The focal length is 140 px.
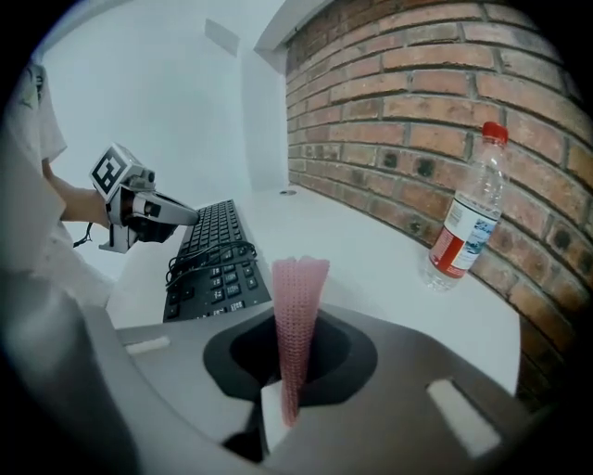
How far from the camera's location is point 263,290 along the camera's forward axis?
0.141m

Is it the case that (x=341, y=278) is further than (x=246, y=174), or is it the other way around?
(x=246, y=174)

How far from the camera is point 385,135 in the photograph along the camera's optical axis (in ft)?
0.795

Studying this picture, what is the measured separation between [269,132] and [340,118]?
0.377 metres

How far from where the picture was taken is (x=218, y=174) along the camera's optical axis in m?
0.572

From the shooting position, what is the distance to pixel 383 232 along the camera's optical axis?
28.1 centimetres

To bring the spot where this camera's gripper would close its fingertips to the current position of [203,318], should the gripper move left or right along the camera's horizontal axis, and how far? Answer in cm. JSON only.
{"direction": "left", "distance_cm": 8.4}

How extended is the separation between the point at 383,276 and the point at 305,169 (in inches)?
19.58

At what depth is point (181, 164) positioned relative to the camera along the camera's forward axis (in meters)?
0.478

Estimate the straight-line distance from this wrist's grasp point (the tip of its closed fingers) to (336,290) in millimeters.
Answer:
88

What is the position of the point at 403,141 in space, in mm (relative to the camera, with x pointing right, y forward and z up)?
(219, 215, 186)

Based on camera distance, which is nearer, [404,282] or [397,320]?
[397,320]

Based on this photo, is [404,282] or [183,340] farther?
[404,282]

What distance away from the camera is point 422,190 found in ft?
0.710

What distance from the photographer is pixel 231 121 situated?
1.574 feet

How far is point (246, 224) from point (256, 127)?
50.4cm

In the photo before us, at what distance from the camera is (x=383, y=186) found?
293 mm

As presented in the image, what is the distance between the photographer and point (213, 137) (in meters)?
0.486

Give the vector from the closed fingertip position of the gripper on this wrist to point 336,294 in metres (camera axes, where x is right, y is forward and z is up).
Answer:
(0.057, 0.057, -0.025)

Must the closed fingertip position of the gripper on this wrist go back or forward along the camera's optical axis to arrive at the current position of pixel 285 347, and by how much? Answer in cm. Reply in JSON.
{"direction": "back", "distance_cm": 2.7}

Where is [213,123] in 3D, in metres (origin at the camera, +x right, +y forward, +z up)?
(-0.354, 0.457, 0.463)

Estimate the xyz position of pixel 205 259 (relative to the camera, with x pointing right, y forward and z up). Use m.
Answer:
(-0.135, 0.184, -0.040)

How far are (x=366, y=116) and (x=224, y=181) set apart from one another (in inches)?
24.04

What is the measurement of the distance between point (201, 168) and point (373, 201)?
68.8 centimetres

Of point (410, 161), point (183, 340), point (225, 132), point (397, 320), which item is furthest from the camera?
point (225, 132)

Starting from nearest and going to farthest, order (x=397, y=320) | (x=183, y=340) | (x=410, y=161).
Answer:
1. (x=183, y=340)
2. (x=397, y=320)
3. (x=410, y=161)

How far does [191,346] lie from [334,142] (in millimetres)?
524
